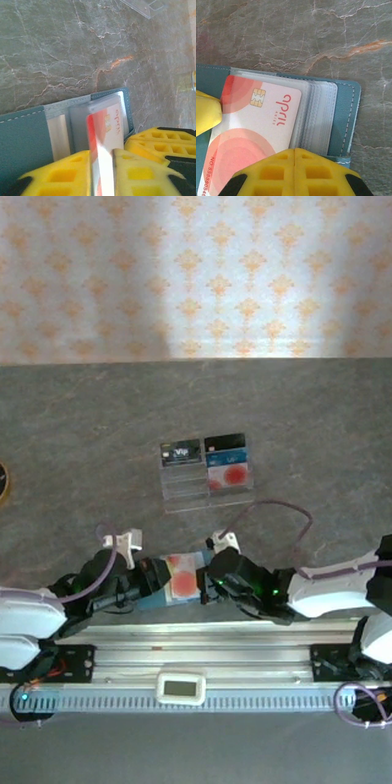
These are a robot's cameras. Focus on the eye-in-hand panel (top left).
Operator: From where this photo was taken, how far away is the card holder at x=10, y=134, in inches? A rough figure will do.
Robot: About 3 inches.
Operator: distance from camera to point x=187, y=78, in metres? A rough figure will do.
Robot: About 0.46 metres.
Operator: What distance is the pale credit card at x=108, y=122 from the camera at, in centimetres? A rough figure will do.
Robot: About 12 centimetres.
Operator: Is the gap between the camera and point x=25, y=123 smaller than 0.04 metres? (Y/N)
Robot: N.
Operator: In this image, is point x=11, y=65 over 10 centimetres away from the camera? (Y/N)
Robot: N.
